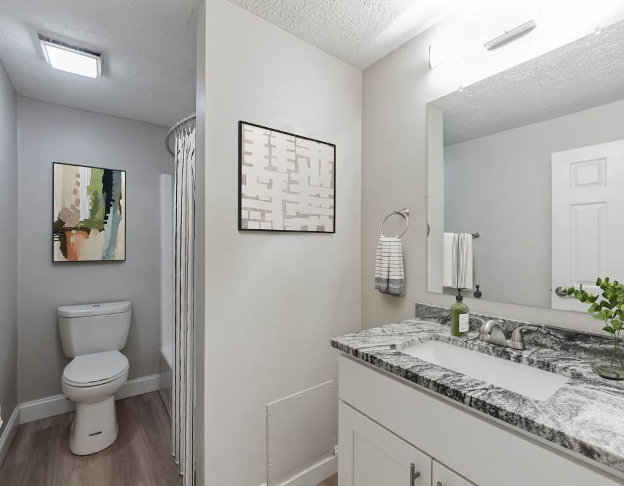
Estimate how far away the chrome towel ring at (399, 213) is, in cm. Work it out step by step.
Opposite edges: (381, 224), (408, 224)
Real size ≈ 14.9 cm
Size in pixels = 408 − 381 = 27 px
Focal length ≈ 310 px
Distance from the camera = focal length × real size / size in pixels = 310 × 14.9 / 27 = 171.1 cm
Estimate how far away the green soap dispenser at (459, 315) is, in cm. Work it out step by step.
Opposite edges: (459, 289), (459, 337)
Real size ≈ 19.9 cm
Size in pixels = 337 − 289 = 48 px
Distance from the camera = focal length × real size / size in pixels = 310 × 19.9 / 48 = 128.5 cm
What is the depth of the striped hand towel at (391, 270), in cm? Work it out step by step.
Opposite edges: (389, 236), (389, 295)
Real size ≈ 31.2 cm
Size in pixels = 295 − 236 = 59 px
Distance from the camera = focal length × real size / size in pixels = 310 × 31.2 / 59 = 163.9 cm
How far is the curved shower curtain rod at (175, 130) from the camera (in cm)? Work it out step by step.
Opposite edges: (195, 113), (170, 155)
Real size ≈ 28.2 cm
Size in pixels = √((195 − 170)² + (155 − 113)²) = 49 px
Distance from the camera = focal length × real size / size in pixels = 310 × 28.2 / 49 = 178.4 cm
